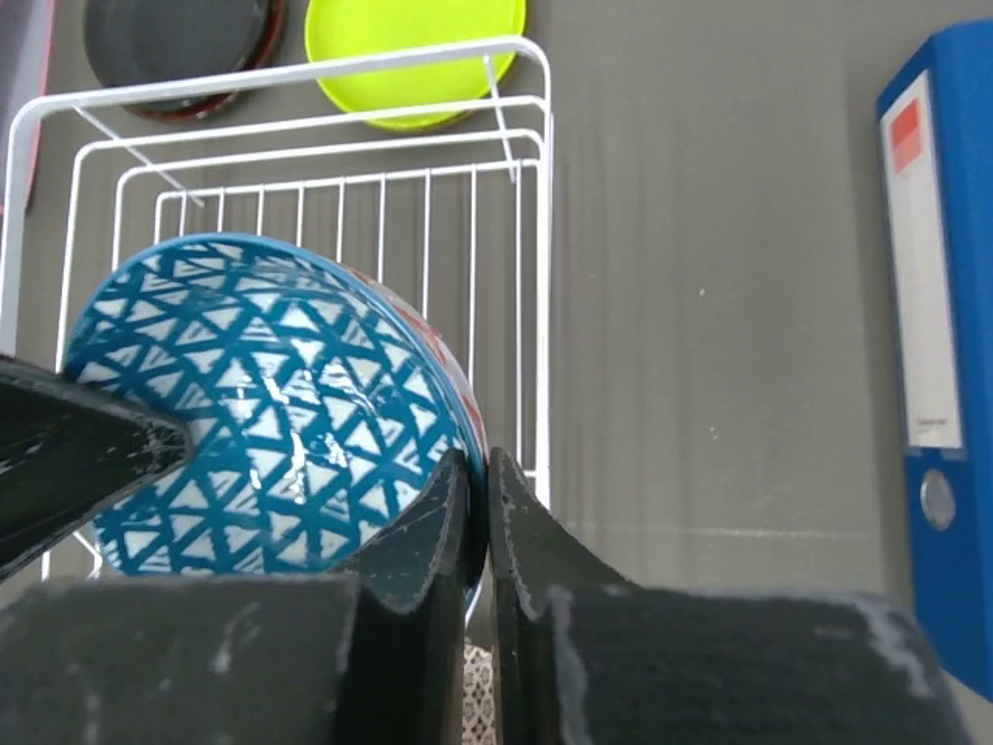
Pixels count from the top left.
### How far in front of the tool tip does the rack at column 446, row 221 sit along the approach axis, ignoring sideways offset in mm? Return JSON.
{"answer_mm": 264}

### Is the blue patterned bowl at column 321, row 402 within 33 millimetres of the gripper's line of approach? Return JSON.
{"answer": false}

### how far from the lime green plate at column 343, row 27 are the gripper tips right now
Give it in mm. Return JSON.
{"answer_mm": 393}

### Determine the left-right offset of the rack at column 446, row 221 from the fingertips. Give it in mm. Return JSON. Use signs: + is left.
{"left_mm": 29}

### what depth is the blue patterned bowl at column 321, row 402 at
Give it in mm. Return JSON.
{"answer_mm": 185}

